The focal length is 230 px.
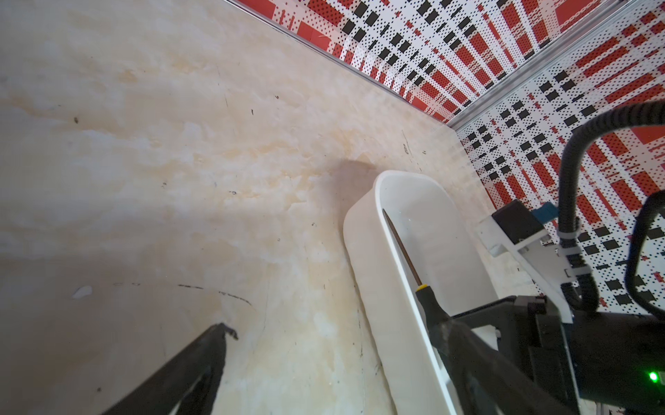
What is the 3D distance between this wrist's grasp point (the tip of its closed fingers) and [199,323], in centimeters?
9.6

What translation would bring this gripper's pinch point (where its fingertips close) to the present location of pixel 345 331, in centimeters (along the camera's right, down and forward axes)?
(0.9, 5.0, 10.5)

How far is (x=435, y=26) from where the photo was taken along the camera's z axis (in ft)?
1.557

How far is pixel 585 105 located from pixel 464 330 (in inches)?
30.74

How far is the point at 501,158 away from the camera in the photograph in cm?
68.9

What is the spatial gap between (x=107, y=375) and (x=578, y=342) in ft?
0.936

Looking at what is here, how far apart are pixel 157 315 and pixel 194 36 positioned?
9.65 inches

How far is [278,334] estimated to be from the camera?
165 mm

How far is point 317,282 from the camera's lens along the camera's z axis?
0.664ft

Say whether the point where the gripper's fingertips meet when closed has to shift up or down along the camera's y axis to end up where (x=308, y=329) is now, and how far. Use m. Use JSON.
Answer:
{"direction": "down", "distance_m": 0.040}

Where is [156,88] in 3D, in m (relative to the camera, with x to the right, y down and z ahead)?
(-0.144, -0.087, 0.186)

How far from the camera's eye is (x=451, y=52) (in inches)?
21.25

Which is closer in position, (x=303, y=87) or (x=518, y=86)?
(x=303, y=87)

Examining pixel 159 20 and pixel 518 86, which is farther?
pixel 518 86

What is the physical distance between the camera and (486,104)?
710 millimetres

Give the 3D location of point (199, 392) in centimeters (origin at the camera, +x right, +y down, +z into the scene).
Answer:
(-4.8, 6.1, 8.1)

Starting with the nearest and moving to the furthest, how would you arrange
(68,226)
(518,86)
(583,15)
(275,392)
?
(68,226) < (275,392) < (583,15) < (518,86)

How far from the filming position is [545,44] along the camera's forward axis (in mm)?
586

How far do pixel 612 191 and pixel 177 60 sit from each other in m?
0.843

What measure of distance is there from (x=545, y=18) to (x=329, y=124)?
1.944 feet

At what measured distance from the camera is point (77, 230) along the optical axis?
125mm

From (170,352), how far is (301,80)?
310 mm

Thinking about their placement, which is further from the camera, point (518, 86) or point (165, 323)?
point (518, 86)

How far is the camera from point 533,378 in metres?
0.164

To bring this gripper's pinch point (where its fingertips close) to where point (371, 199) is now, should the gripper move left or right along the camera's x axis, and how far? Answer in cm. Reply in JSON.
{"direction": "right", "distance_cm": 3.2}

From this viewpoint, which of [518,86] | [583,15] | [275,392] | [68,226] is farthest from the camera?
[518,86]

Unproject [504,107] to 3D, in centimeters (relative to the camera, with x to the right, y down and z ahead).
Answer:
(49.5, -26.9, 68.4)
